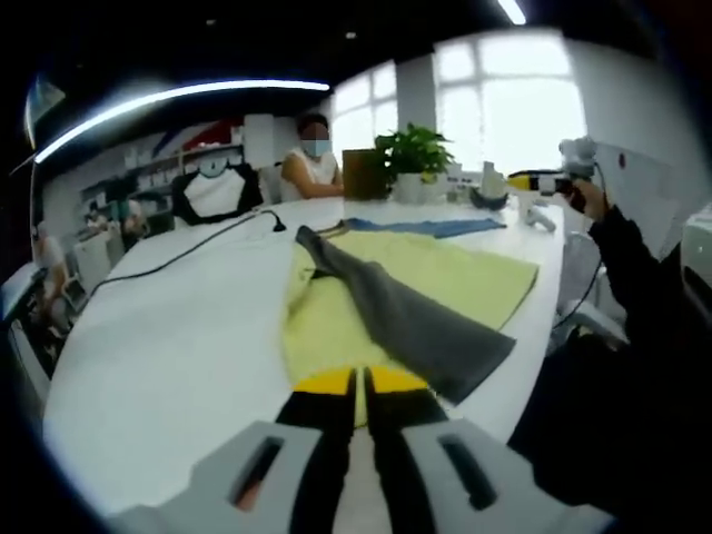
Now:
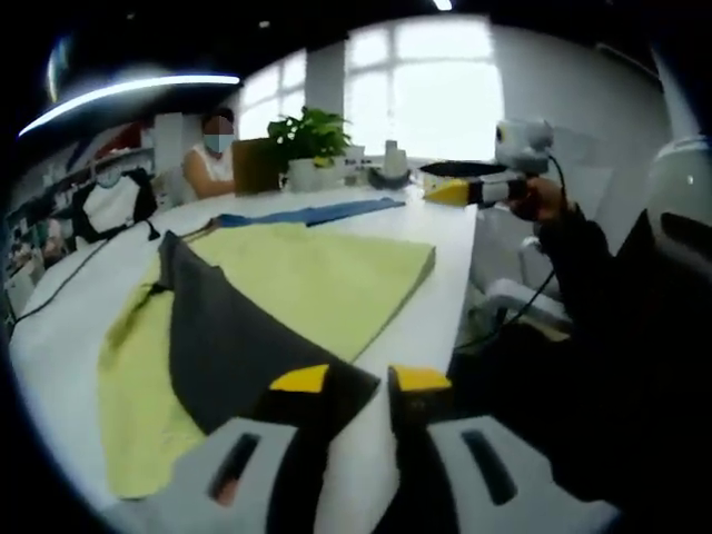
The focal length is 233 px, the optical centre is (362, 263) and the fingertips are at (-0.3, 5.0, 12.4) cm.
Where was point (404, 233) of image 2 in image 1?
[511, 252]
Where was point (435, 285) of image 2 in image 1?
[536, 296]
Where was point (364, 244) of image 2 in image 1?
[487, 258]
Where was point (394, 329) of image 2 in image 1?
[510, 328]
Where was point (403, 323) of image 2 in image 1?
[517, 324]
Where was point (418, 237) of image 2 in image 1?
[524, 257]
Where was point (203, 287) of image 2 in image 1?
[371, 277]
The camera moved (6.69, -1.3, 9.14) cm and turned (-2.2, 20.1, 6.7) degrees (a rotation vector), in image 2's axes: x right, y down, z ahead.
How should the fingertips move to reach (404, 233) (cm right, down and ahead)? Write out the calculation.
Match in image 1: (511, 252)
Lens distortion: too large to triangulate
Estimated depth ≈ 36.4 cm
Right of the camera ≈ 6.7 cm
Down from the camera ≈ -4.9 cm
From the fingertips = (right, down, depth) - fingertips = (6.7, -4.9, 36.4) - (-0.3, 5.0, 12.4) = (7.0, -9.9, 24.0) cm
Would the fingertips close on that exact spot? no
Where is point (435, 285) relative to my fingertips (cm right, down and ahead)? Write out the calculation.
Match in image 1: (536, 296)
Lens distortion: large, but it has little effect on this depth
Without the rotation = (536, 296) rotated by (2.2, -20.1, -6.7) degrees = (433, 269)
Parallax in y = 269 - 285 = -16 px
Pixels from centre = 269 - 263 = 6 px
Depth = (focal length · move down - pixels from centre · move ahead) / parallax = (233 · (-1.3) - 6 · 9.14) / (-16) = (-302.9 - 54.84) / (-16) = -357.74 / (-16) = 22.4 cm
Right of the camera ≈ 7.3 cm
Down from the camera ≈ 2.2 cm
From the fingertips = (right, down, depth) - fingertips = (7.3, 2.2, 22.4) - (-0.3, 5.0, 12.4) = (7.6, -2.8, 10.0) cm
Would the fingertips close on that exact spot? no
